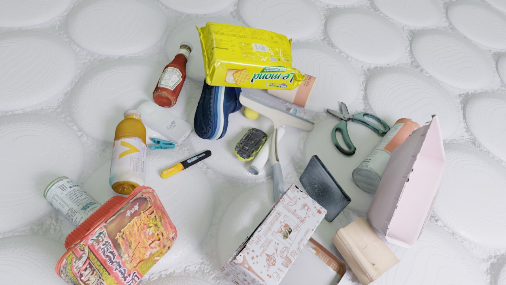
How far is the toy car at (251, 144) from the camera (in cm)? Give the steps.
Edge pixels: (260, 129), (239, 159)
True size parallel to the image plane: about 8.3 cm
Apparent size = sqrt((260 - 239)^2 + (159 - 129)^2) = 37 px
Focal length: about 360 px
Depth = focal length * true size / apparent size = 360 * 8.3 / 37 = 80.8 cm
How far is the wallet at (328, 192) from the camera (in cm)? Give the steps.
Edge pixels: (307, 164), (342, 210)
True size parallel to the image plane: about 12.1 cm
Apparent size = sqrt((342 - 307)^2 + (210 - 164)^2) = 58 px
Depth = focal length * true size / apparent size = 360 * 12.1 / 58 = 75.1 cm
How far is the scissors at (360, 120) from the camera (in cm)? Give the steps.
Edge pixels: (336, 148), (382, 119)
True size parallel to the image plane: about 13.7 cm
Apparent size = sqrt((382 - 336)^2 + (148 - 119)^2) = 54 px
Depth = focal length * true size / apparent size = 360 * 13.7 / 54 = 91.3 cm
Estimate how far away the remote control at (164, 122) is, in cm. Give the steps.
Edge pixels: (138, 106), (187, 136)
True size parallel to the image plane: about 13.4 cm
Apparent size = sqrt((187 - 138)^2 + (136 - 106)^2) = 57 px
Depth = focal length * true size / apparent size = 360 * 13.4 / 57 = 84.6 cm
